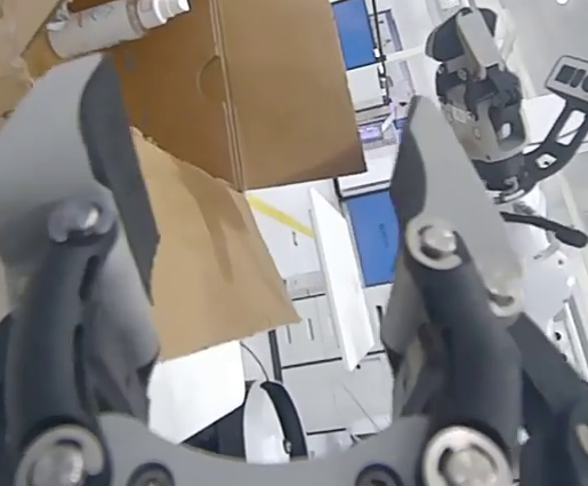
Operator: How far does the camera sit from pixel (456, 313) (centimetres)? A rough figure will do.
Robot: Its depth is about 8 cm.
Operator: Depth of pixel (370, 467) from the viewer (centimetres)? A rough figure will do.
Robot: Roughly 7 cm from the viewpoint.
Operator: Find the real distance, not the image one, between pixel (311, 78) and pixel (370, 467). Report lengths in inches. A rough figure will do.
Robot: I'd say 19 in.
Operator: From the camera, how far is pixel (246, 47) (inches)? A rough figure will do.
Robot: About 21 in from the camera.
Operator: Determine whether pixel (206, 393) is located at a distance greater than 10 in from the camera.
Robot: Yep
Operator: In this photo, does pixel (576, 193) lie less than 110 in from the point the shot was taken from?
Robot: Nope
